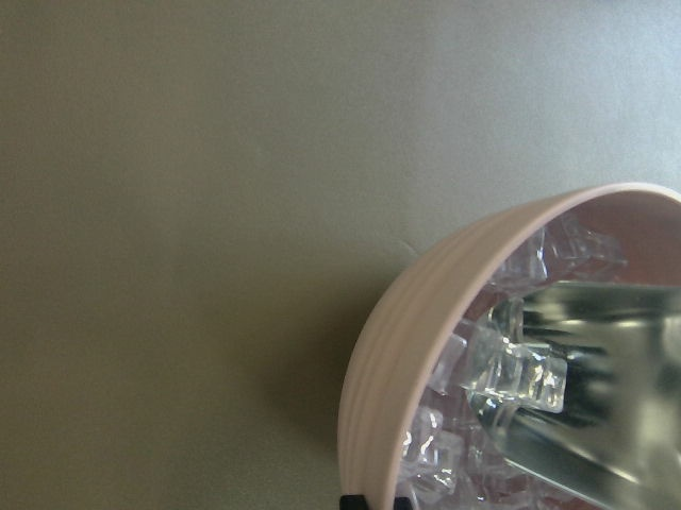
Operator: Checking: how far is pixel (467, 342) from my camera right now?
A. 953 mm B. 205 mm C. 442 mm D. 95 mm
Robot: B
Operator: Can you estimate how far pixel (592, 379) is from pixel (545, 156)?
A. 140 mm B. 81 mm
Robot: A
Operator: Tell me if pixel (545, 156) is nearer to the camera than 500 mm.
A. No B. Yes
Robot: B
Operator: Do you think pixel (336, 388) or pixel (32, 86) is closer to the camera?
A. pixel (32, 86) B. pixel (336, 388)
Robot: A
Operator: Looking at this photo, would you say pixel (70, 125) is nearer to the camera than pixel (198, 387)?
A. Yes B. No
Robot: A
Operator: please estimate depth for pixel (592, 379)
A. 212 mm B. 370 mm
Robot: A
